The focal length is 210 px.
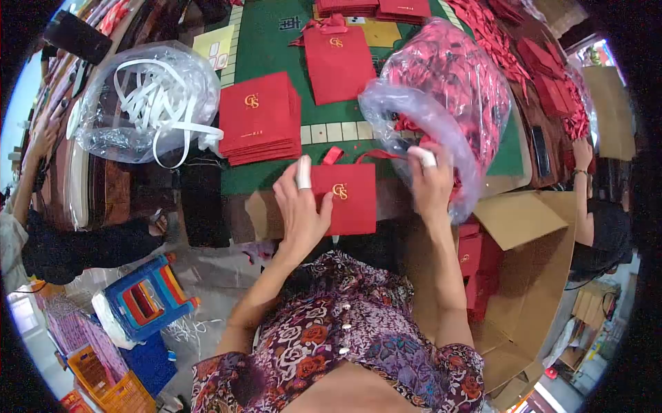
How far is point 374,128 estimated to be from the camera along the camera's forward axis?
388mm

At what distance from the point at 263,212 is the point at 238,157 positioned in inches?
4.86

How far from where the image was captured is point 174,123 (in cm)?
22.5

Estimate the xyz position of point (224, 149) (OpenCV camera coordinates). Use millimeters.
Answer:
(-180, -103, 358)

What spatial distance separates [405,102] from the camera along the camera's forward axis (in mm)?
322

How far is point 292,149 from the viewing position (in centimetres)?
37.7

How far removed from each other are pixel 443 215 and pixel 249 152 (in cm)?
35.8

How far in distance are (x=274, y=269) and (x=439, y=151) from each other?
340 millimetres

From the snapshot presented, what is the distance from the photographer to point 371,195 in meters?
0.40

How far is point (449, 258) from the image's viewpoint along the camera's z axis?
0.33 metres

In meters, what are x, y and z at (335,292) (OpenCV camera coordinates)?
(0.025, 0.159, 0.365)

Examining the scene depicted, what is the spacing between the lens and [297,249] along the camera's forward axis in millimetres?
341

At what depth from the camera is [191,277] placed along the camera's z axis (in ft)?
2.95

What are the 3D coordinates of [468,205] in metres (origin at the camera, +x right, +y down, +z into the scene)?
(0.305, 0.001, 0.366)

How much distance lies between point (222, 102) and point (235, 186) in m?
0.18

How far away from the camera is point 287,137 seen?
357 millimetres

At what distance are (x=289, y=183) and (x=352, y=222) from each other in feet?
0.49

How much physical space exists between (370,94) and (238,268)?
90.3cm
